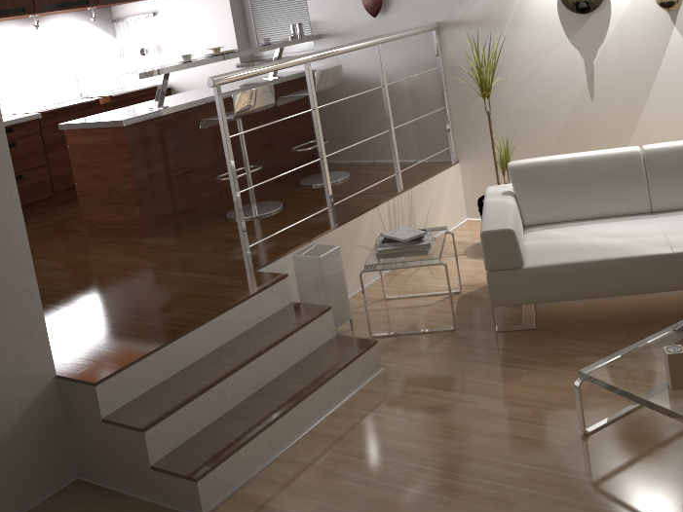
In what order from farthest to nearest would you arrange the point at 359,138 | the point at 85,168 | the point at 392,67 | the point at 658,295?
the point at 359,138 > the point at 392,67 > the point at 85,168 > the point at 658,295

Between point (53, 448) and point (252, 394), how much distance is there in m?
0.83

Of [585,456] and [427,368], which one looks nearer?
[585,456]

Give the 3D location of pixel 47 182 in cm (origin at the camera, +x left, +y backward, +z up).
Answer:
(237, -698, 60)

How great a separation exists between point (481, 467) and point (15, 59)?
573 centimetres

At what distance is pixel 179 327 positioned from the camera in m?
4.01

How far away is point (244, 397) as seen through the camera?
12.8 feet

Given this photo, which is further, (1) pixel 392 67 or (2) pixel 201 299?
(1) pixel 392 67

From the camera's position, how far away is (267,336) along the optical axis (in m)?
4.14

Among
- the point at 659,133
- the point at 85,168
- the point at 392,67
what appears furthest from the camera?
the point at 392,67

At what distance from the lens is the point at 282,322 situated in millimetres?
4272

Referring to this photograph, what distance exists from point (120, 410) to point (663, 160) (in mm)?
2968

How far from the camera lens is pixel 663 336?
11.6ft

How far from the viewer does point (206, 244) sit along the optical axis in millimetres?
5277

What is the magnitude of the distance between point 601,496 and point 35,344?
2243 millimetres

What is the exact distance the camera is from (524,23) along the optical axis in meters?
5.63

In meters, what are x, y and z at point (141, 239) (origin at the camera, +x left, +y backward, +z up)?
(1.29, -5.65, 0.11)

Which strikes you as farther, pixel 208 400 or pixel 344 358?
pixel 344 358

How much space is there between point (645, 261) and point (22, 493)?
286cm

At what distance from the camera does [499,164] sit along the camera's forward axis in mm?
5538

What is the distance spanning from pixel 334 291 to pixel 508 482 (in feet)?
5.49

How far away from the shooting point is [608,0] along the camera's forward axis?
5.23m

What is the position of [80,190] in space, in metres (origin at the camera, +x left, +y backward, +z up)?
(1.79, -5.94, 0.45)
